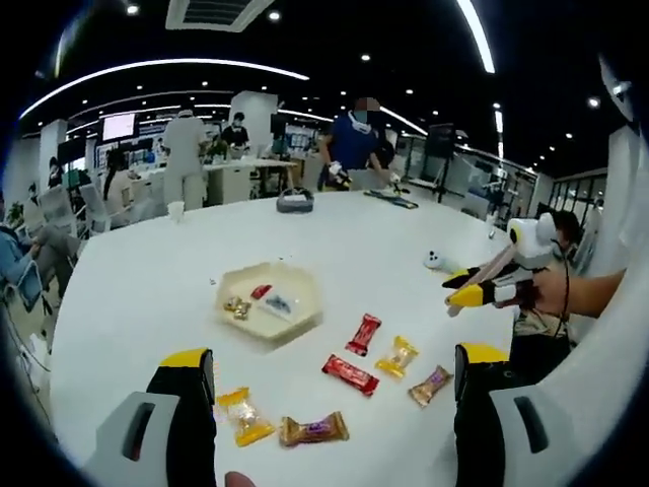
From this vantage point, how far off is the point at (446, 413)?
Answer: I'd say 8.4 inches.
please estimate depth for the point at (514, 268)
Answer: The point at (514, 268) sits about 8.9 inches away.
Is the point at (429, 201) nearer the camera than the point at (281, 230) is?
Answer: no
